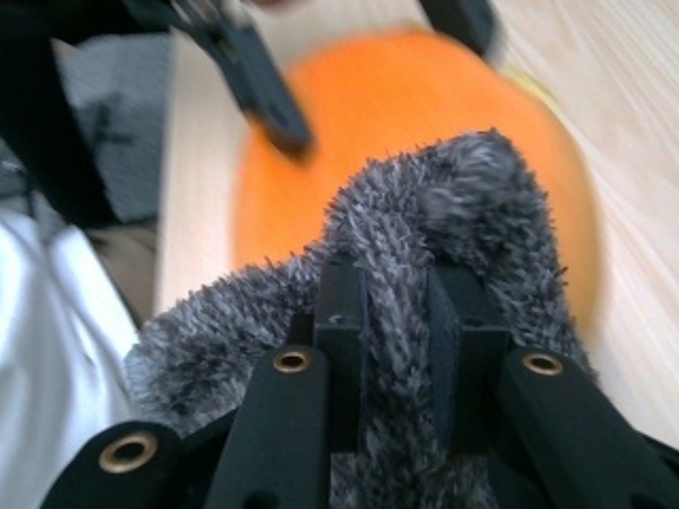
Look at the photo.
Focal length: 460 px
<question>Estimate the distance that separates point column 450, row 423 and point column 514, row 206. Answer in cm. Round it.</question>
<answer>4</answer>
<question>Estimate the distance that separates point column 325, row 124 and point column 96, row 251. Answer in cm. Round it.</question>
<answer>26</answer>
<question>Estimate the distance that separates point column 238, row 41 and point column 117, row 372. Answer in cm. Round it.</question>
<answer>23</answer>
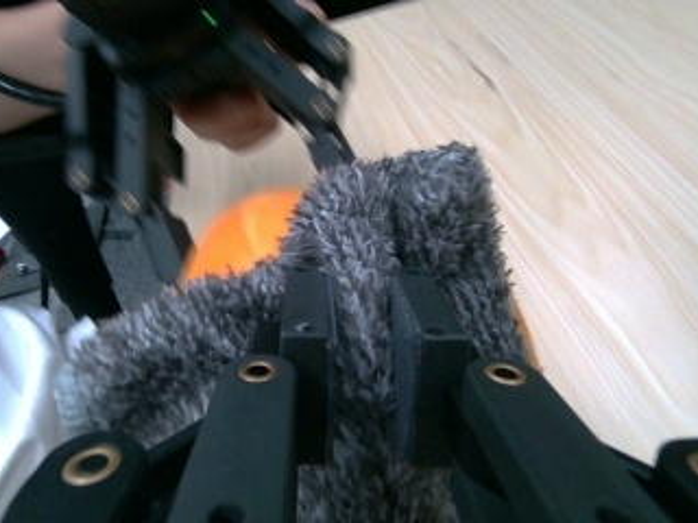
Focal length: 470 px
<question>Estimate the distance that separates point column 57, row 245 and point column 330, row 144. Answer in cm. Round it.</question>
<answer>42</answer>
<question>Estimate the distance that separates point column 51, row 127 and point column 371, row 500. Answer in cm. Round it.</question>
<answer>38</answer>
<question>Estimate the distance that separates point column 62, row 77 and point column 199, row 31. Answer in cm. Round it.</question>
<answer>19</answer>
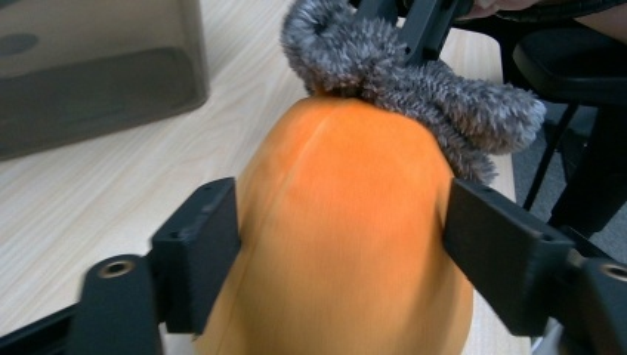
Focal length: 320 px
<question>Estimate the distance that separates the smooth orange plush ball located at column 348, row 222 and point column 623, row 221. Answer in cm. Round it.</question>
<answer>135</answer>
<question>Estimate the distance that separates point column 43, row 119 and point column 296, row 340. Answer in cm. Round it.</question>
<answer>25</answer>
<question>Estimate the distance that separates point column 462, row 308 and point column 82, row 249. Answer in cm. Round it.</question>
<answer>21</answer>
